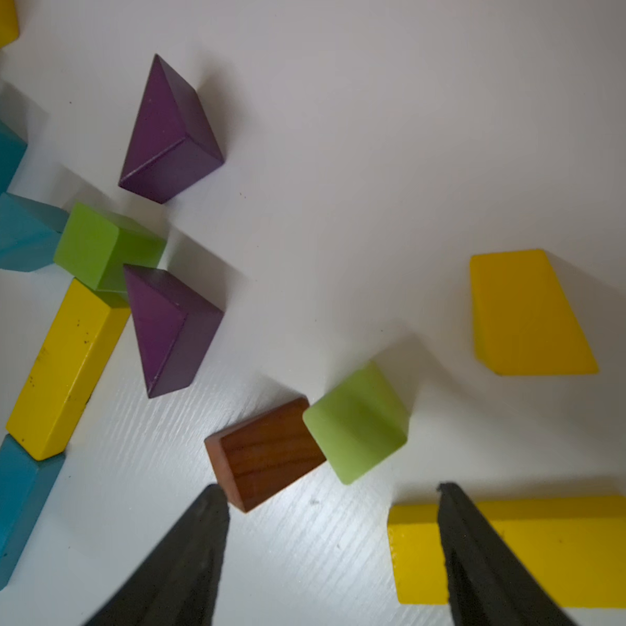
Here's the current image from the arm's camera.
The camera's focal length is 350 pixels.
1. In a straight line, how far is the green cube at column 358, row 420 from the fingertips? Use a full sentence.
Right now, the green cube at column 358, row 420 is 1.5 inches from the gripper tips.
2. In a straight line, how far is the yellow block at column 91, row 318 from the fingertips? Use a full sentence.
Right now, the yellow block at column 91, row 318 is 6.1 inches from the gripper tips.
